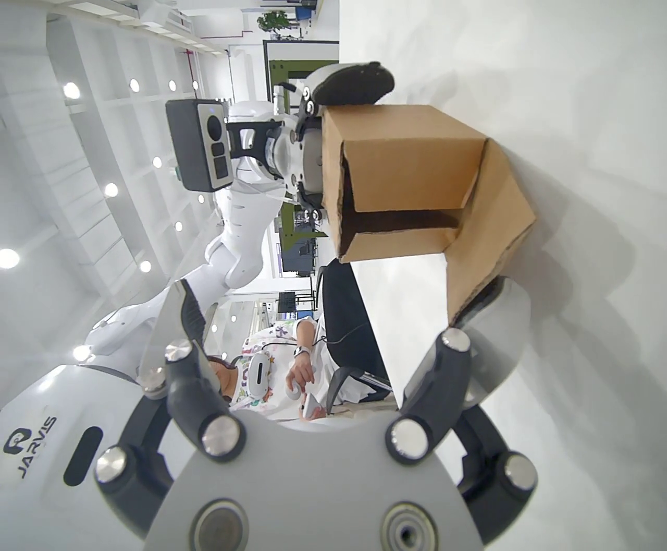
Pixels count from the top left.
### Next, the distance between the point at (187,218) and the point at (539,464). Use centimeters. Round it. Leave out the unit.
609

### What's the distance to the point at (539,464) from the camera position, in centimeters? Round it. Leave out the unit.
10

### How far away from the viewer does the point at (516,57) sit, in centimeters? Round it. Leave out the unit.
10

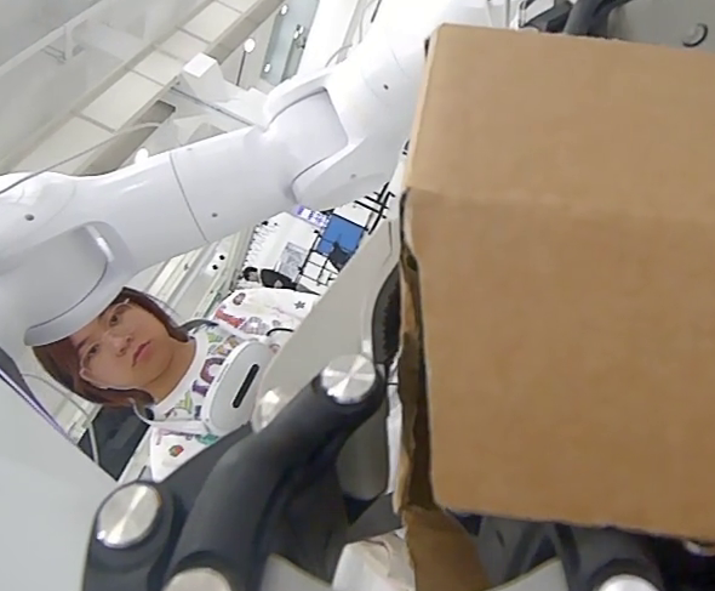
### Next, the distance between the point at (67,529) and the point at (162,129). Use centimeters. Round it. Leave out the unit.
533

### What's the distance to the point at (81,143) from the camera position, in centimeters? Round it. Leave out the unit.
482

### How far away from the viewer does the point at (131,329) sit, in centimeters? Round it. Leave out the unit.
96

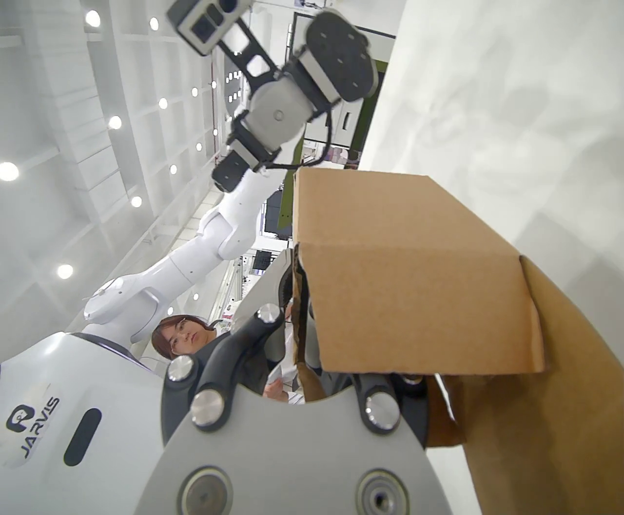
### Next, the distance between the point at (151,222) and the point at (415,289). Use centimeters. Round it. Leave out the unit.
551

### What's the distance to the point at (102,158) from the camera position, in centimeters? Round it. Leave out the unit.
360

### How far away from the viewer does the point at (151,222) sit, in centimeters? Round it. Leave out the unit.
452

